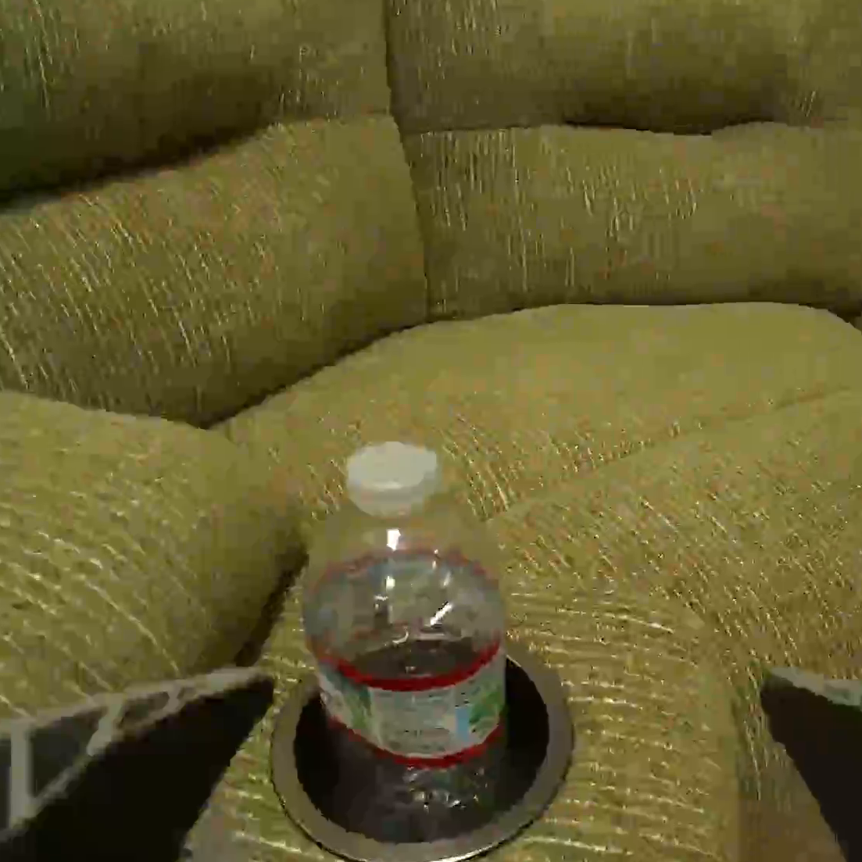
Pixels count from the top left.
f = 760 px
Q: I'd like to know which is nearer the camera: the bottle located at 402,600 or the silver-rimmed cup holder located at 318,761.
A: The bottle.
Q: Find the true width of the bottle located at 402,600. In cm, please.
A: 5.9 cm.
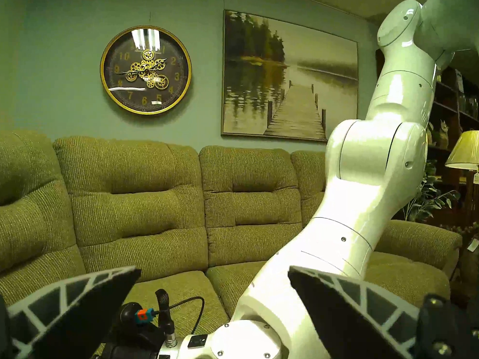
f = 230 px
Q: Find the true width of the round gold-rimmed black clock located at 144,62. In cm, please.
A: 59.1 cm.
